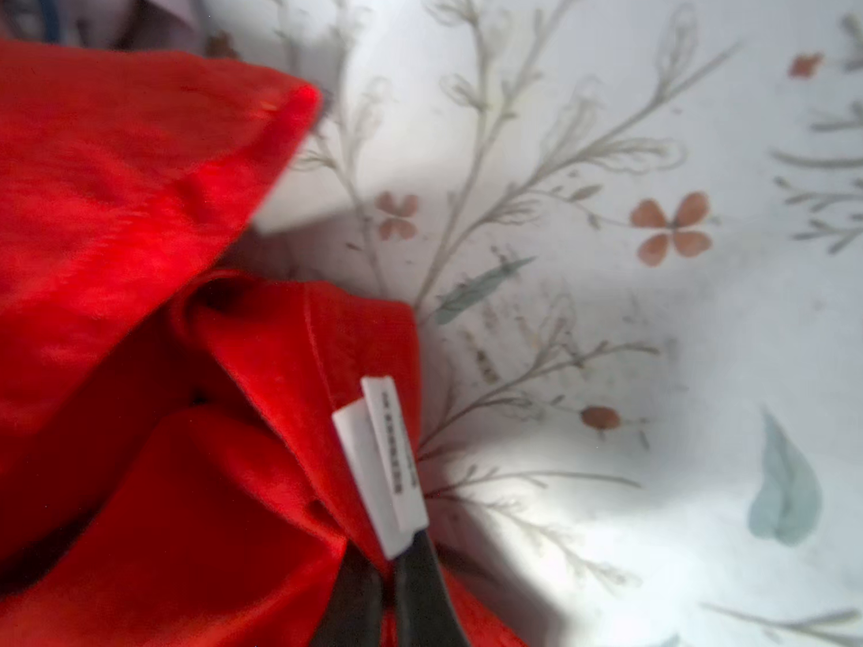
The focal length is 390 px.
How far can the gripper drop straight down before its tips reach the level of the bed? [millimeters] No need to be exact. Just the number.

25

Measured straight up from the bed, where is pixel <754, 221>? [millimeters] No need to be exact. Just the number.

0

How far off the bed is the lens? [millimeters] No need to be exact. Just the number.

97

